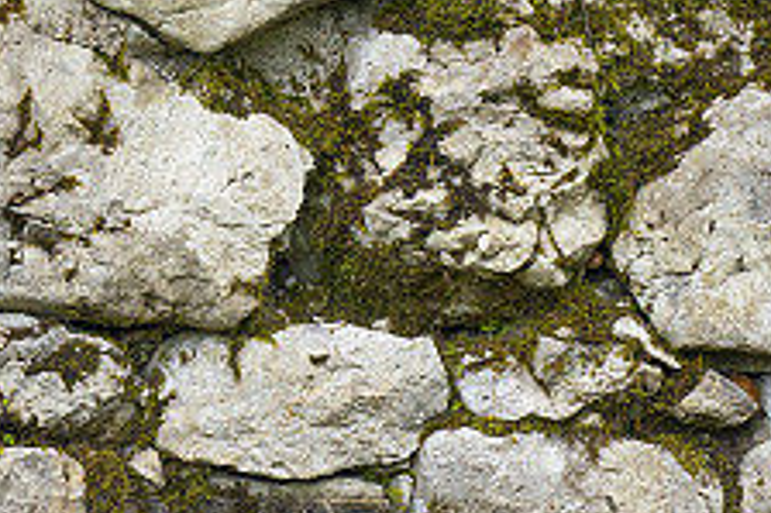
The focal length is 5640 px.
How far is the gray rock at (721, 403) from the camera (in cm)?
818.7
